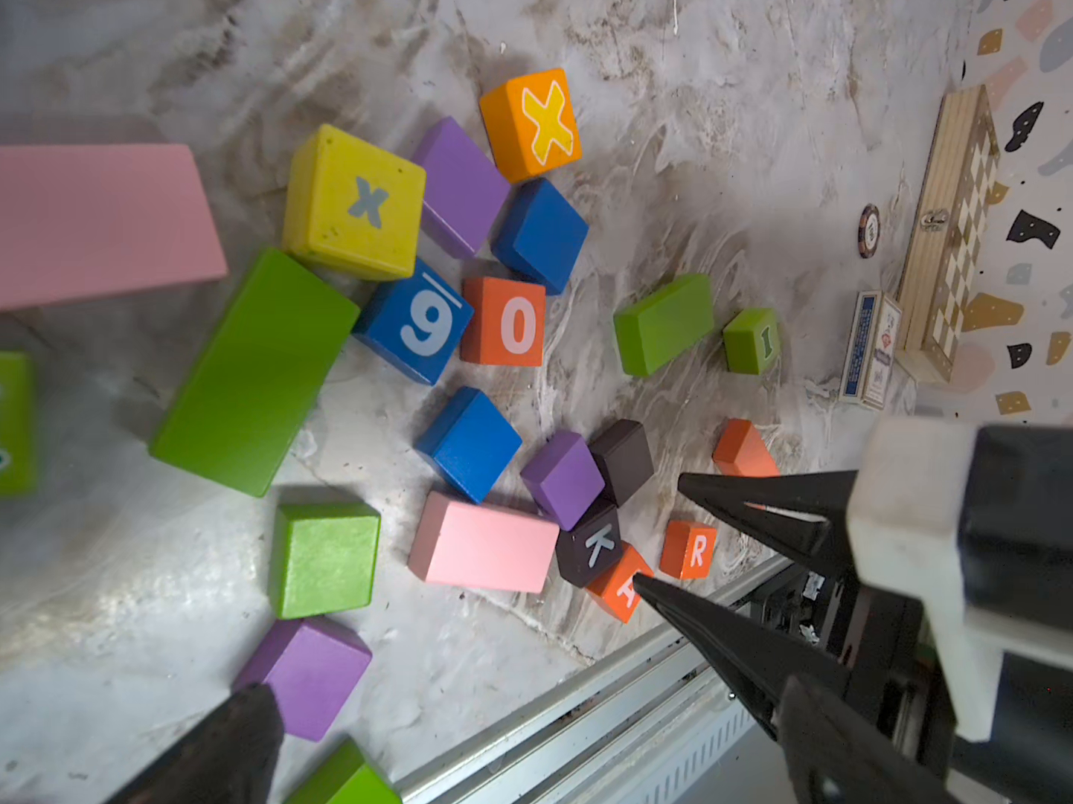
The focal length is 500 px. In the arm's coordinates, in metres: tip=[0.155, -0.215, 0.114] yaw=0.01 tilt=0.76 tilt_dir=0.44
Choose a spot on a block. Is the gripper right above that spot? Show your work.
Block: pixel (247, 398)
Spot straight below the gripper: (351, 545)
Error right in the picture ≈ -0.026 m
Error up in the picture ≈ 0.047 m
Picture right, in the arm's axes = (cos(yaw), sin(yaw)) = (cos(0.01), sin(0.01)) = (1.000, 0.010)
Picture up, in the arm's axes = (-sin(yaw), cos(yaw)) = (-0.010, 1.000)
Move = error right × picture right + error up × picture up = -0.026 × (1.000, 0.010) + 0.047 × (-0.010, 1.000) = (-0.026, 0.047) m
New position = tip + move = (0.155, -0.215) + (-0.026, 0.047) = (0.129, -0.168) m
Distance to move = √((-0.026)² + 0.047²) = 0.054 m
Lined up (within 0.02 m)? 0.054 ≥ 0.02, so no
